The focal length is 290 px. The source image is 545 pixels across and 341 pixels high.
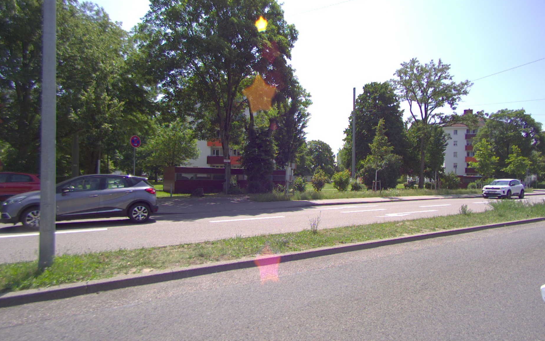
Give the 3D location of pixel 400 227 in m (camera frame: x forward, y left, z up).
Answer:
(7.52, -3.35, -1.44)

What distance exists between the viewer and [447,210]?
12.4 metres

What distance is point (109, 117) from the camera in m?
13.6

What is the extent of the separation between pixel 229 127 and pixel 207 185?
5428mm

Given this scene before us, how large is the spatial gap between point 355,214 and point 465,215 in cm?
373

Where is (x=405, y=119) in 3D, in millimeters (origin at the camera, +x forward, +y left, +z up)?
(43097, -19970, 7359)

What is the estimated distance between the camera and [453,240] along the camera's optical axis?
21.8 ft

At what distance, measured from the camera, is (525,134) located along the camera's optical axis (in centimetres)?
4730

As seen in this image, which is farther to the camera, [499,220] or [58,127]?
[58,127]

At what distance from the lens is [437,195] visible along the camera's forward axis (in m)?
23.9

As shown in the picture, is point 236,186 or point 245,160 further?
point 245,160

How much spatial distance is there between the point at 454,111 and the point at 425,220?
33712 mm

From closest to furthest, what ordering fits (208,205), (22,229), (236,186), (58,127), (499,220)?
1. (22,229)
2. (499,220)
3. (208,205)
4. (58,127)
5. (236,186)

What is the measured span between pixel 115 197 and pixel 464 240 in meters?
9.67

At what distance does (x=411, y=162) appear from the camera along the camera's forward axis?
39232mm

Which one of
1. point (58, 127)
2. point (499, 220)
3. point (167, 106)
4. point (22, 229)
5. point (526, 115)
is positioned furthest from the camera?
point (526, 115)

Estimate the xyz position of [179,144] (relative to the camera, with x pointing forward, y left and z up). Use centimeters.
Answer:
(3076, 992, 263)

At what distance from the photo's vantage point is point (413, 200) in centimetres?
1853

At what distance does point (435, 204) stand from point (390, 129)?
20.6 metres

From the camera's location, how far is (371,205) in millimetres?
15319

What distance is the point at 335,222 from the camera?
870cm

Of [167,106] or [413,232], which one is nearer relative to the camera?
[413,232]

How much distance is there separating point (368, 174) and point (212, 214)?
976 inches
